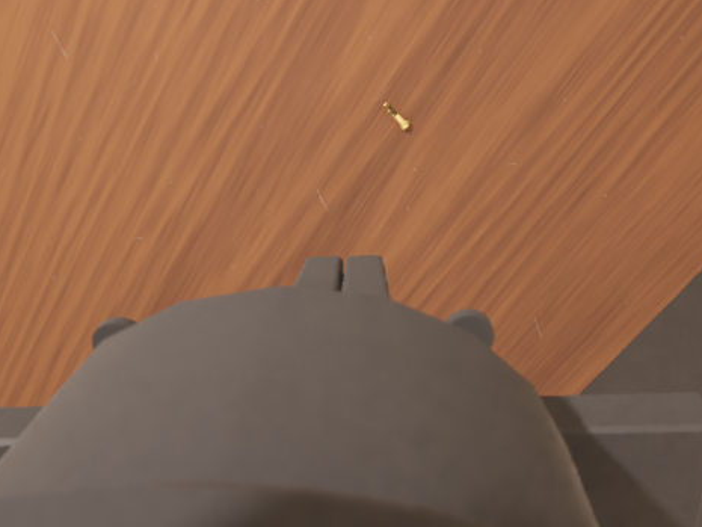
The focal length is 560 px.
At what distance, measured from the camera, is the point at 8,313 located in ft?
1.622

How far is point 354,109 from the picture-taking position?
0.392m

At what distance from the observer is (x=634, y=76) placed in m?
0.365

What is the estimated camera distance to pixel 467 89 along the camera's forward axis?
0.379m

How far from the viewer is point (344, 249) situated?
443mm

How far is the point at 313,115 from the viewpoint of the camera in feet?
1.300

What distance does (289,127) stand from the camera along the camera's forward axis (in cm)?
40.2

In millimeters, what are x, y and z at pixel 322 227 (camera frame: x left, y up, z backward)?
(21, 29, -436)

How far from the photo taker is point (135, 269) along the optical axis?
0.466 meters
